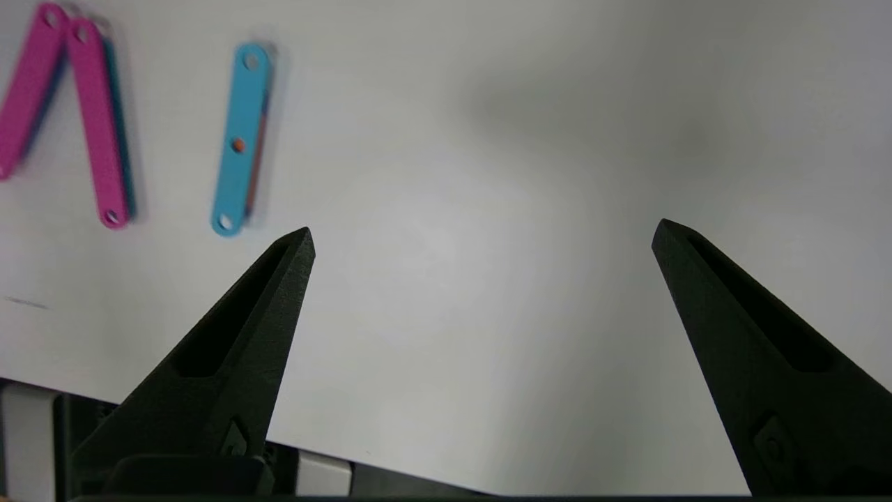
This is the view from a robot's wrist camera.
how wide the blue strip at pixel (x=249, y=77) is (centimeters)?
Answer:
The blue strip at pixel (x=249, y=77): about 2.1 cm.
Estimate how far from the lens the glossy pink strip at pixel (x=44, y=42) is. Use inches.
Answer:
Approximately 10.8 in.
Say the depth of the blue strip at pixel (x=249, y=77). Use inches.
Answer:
That's 10.4 in.
